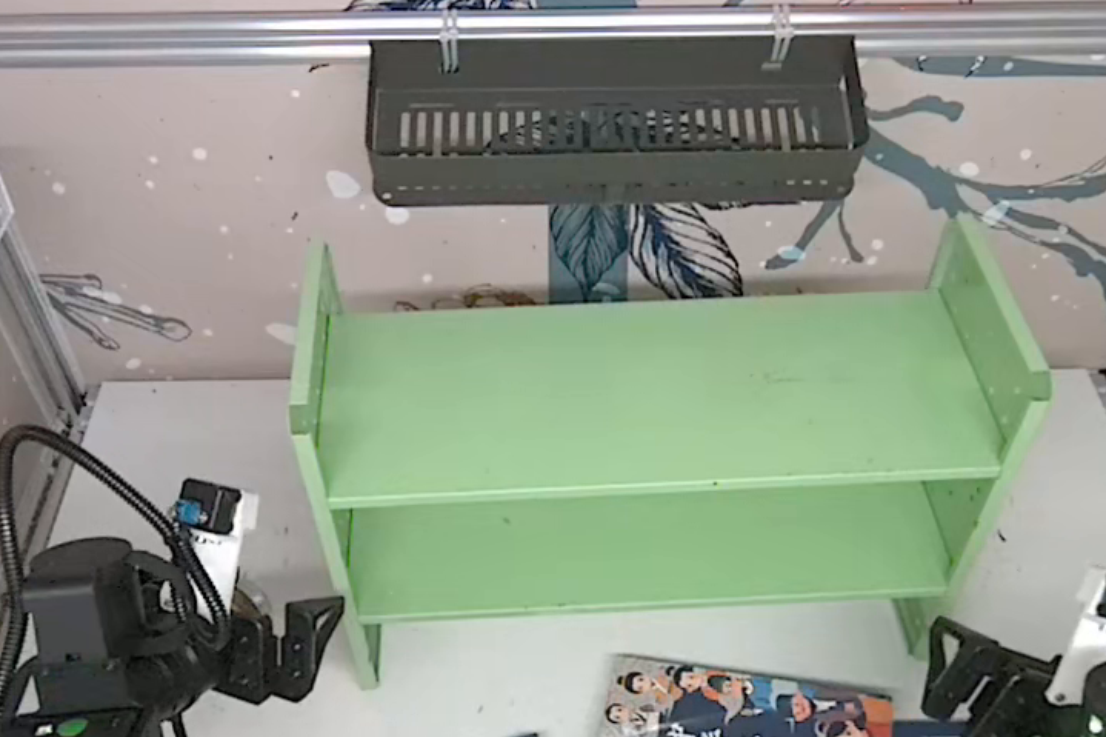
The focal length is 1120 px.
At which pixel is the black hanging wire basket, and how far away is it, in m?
(637, 120), 1.074 m
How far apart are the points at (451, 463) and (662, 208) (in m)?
0.445
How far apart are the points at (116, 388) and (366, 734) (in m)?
0.518
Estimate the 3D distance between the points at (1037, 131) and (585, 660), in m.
0.646
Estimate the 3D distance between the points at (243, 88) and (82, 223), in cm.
22.9
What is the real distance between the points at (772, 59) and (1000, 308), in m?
0.306
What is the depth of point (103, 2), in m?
0.931
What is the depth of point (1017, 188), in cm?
108.9
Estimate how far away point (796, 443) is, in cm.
80.3
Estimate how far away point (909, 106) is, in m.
1.024
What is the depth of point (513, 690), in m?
0.980
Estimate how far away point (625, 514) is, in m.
0.953
